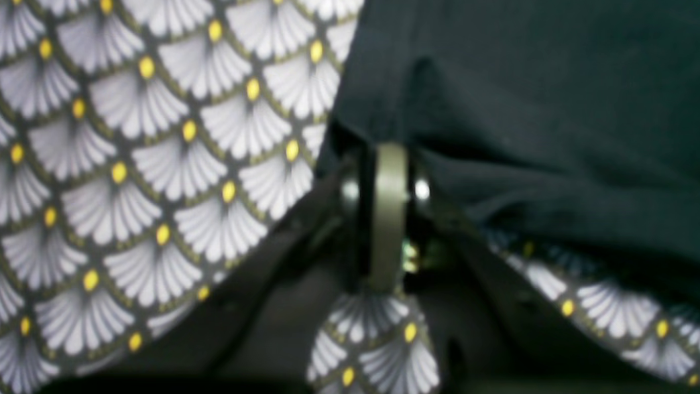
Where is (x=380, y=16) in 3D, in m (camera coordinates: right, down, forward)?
(0.012, -0.069, 0.136)

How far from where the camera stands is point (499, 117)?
13.4cm

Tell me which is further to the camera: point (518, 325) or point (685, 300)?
point (685, 300)

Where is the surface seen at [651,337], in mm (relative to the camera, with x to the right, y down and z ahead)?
(119, 56, 134)

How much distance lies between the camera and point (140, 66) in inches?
5.38

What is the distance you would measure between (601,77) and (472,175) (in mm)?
66

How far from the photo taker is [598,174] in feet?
0.438

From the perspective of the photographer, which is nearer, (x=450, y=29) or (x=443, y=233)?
(x=443, y=233)

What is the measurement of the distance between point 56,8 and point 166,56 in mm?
45

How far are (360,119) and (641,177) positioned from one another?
0.371 ft

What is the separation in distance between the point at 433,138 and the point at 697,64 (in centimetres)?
11.3

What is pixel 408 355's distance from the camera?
0.445 ft

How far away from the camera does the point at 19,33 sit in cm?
13.8

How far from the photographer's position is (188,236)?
137 mm

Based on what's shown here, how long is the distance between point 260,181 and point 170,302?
0.055 m

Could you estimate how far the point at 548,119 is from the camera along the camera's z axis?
134 millimetres

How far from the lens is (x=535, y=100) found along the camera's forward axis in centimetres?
13.4

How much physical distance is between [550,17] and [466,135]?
5.9cm

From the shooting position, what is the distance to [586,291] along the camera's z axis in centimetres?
13.4

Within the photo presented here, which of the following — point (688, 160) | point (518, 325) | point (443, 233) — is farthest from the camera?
point (688, 160)

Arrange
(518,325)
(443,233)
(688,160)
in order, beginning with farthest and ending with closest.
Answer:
(688,160), (443,233), (518,325)

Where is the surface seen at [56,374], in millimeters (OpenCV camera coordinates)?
(-105, 63, 135)
